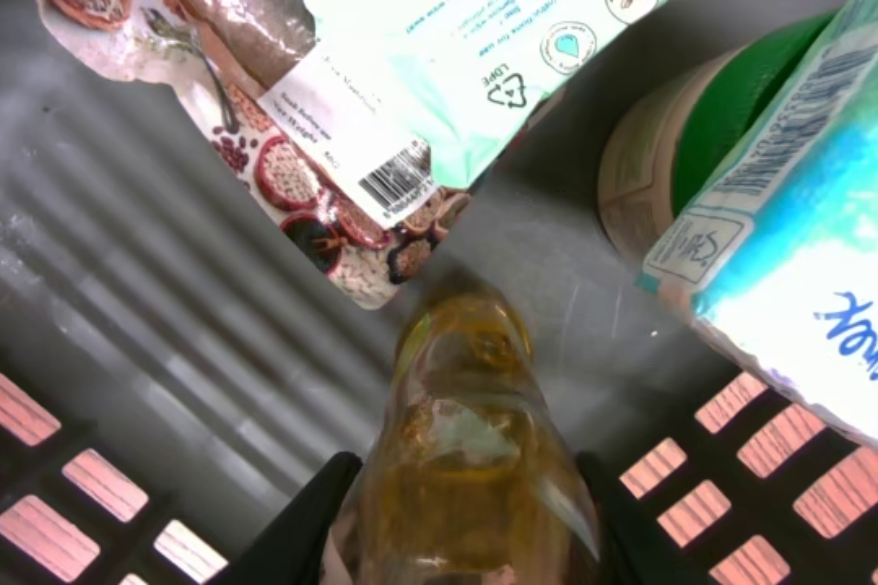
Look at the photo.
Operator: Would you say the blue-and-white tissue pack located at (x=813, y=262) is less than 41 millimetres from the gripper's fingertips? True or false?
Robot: false
